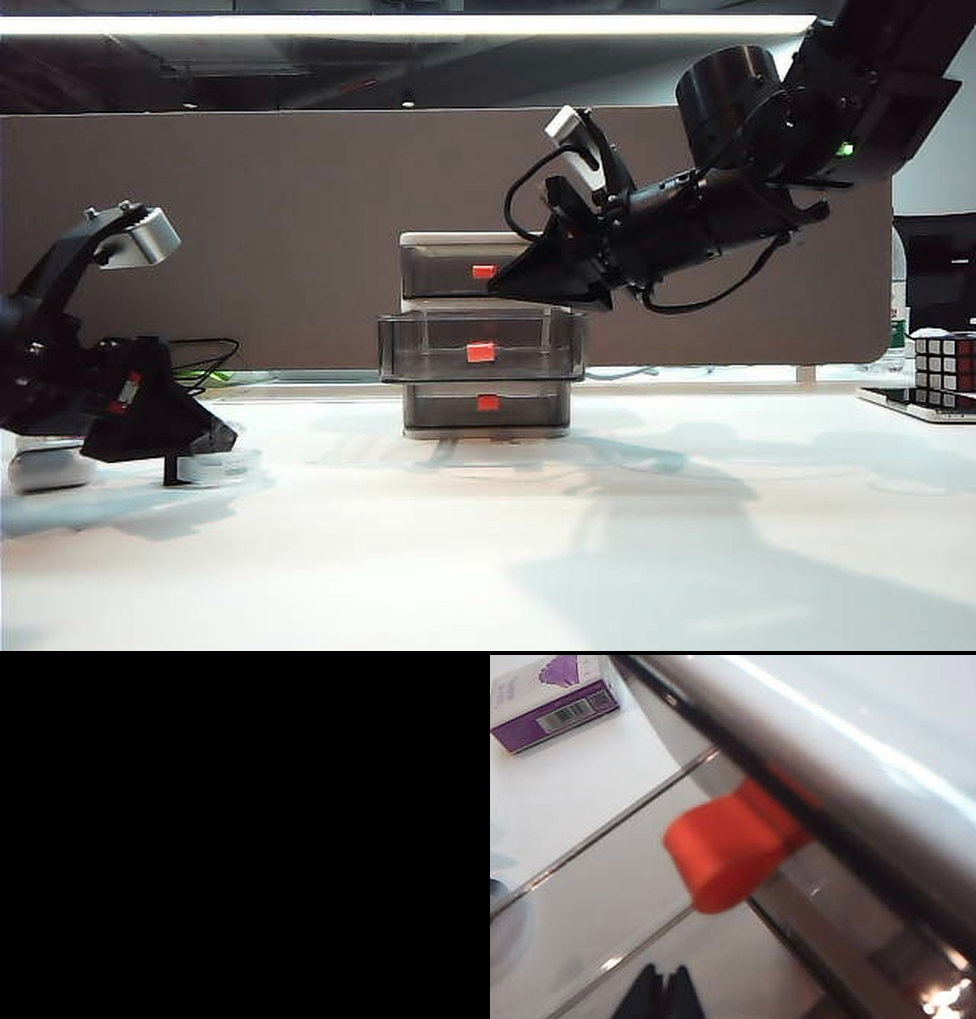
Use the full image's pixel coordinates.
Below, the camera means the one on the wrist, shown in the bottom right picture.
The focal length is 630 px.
Input: fingertips to the purple-and-white box located at (553, 698), forward component along the approach axis only, in centimeters?
Output: Around 26.3 cm.
Input: Tell me the sideways offset of the purple-and-white box located at (553, 698) relative to the end effector. Report lengths in centimeters.
Output: Left by 9.7 cm.
